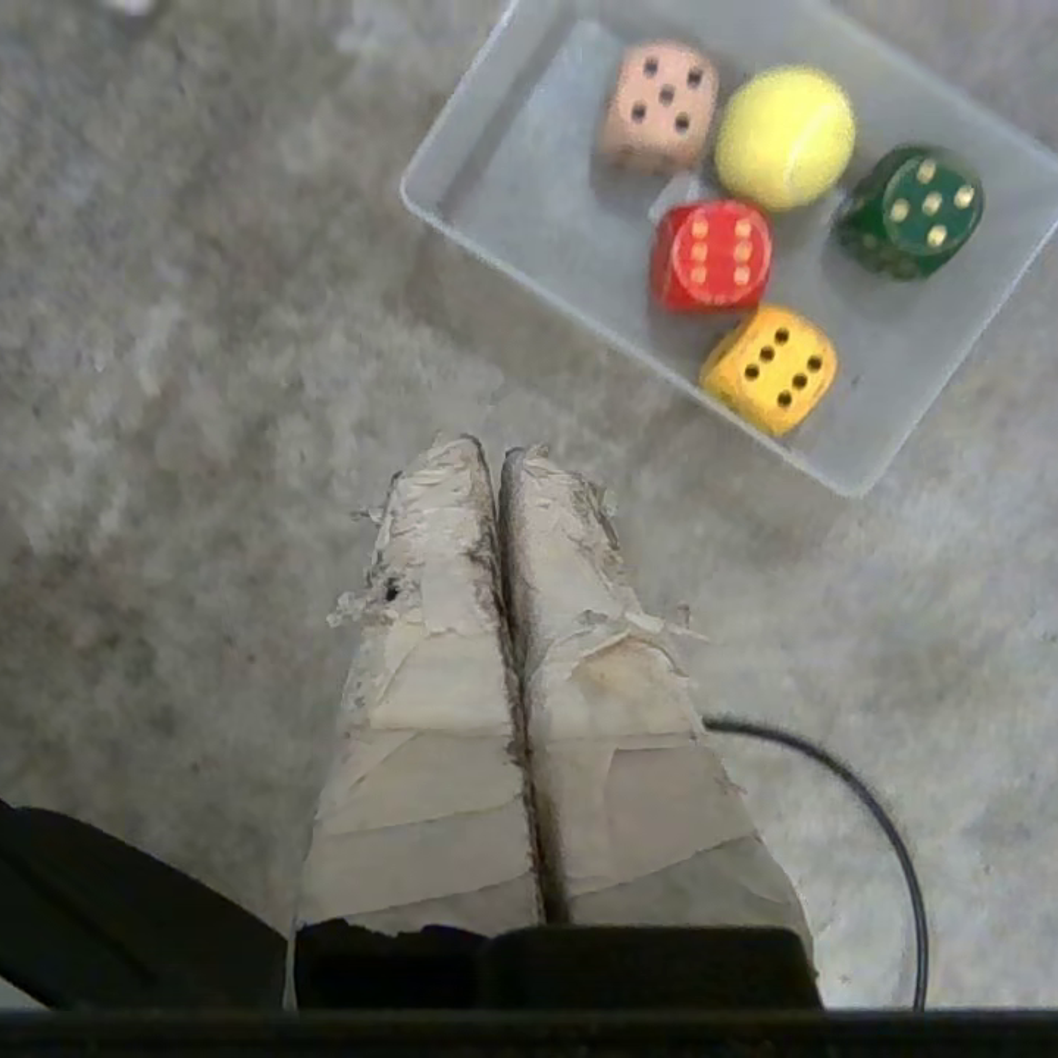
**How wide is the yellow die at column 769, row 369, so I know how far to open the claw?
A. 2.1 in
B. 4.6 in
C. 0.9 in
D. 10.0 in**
A

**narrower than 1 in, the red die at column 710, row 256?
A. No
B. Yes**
A

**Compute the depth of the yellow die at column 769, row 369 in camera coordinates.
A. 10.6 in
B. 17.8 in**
B

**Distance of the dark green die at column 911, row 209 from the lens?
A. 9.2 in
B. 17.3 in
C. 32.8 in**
B

